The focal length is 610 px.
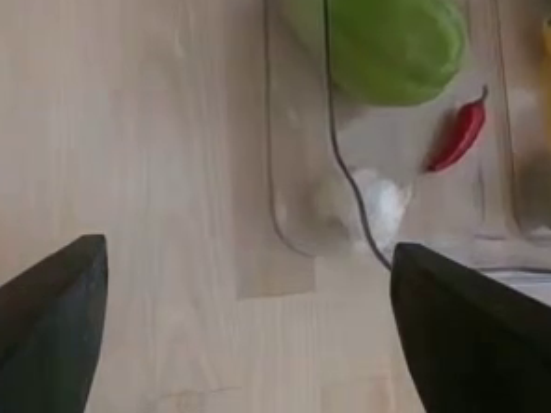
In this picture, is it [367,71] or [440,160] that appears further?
[440,160]

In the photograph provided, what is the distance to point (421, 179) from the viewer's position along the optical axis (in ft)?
1.28

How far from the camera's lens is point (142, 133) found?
1.039ft

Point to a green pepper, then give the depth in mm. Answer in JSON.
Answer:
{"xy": [375, 23], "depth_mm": 315}

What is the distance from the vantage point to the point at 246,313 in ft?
1.10

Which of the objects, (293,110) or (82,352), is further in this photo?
(293,110)

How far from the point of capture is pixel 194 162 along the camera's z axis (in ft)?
1.08

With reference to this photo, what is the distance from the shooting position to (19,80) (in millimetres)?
291

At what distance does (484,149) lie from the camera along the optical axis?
41.2 cm

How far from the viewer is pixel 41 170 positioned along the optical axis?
0.963 ft

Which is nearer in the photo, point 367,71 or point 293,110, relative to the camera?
point 367,71

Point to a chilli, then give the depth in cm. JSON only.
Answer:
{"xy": [458, 131], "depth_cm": 39.2}

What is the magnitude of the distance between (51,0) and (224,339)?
20.3 centimetres

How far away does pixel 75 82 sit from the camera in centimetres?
30.3

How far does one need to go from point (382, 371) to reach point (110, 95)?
8.74 inches

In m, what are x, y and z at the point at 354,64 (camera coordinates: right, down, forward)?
(0.041, -0.076, 0.323)

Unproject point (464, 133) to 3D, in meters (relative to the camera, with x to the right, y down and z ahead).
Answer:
(0.116, -0.047, 0.390)

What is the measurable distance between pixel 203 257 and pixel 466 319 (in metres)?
0.25

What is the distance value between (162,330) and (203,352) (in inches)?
1.02
